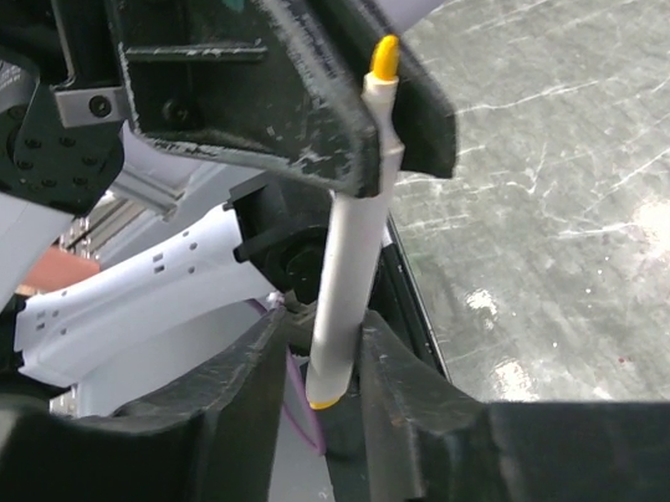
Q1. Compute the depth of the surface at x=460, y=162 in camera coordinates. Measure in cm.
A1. 43.9 cm

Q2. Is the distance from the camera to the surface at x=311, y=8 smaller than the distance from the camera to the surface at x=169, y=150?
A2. yep

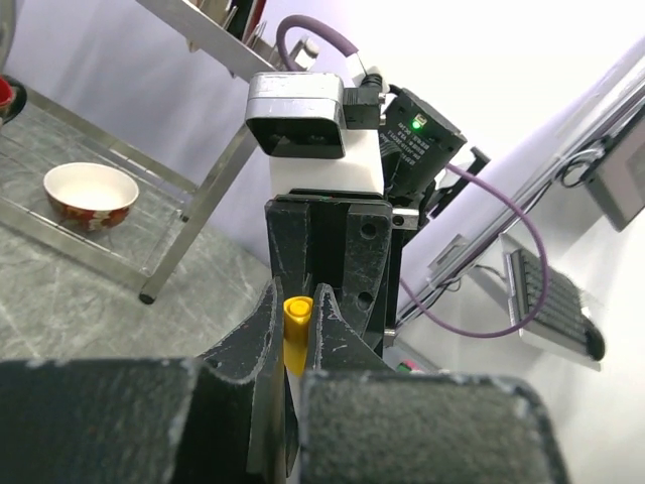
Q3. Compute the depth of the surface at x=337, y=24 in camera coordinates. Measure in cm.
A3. 73.3 cm

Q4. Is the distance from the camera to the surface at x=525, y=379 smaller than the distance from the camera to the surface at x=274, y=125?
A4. nope

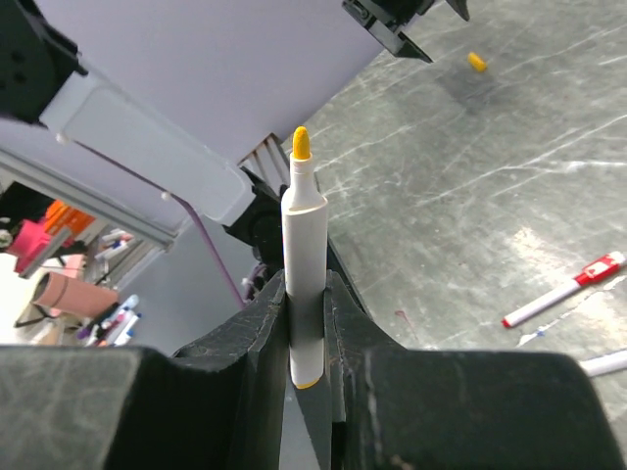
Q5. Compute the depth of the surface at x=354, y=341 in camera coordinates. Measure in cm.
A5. 8.0 cm

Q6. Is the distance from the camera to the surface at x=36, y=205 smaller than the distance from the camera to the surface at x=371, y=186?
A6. nope

